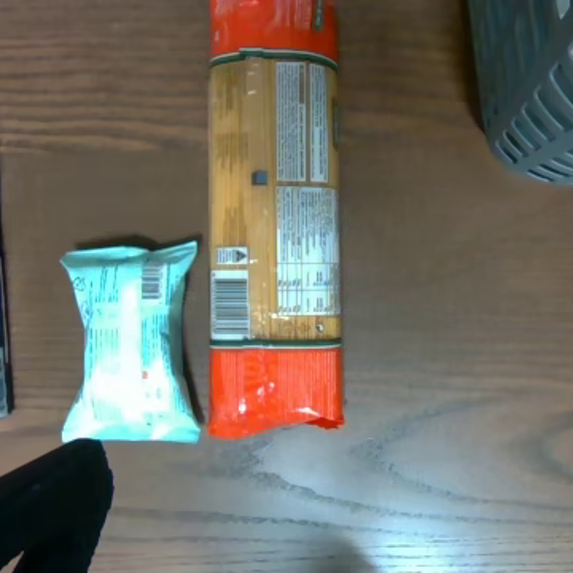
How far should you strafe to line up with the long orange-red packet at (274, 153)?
Close to 4.9 centimeters to the left.
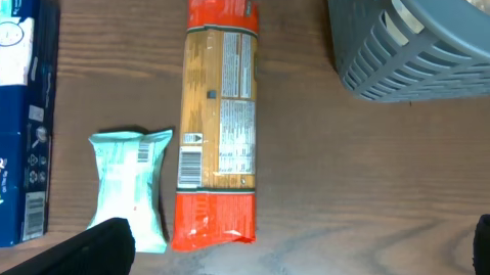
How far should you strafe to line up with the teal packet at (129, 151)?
Close to 16.7 centimeters to the left.
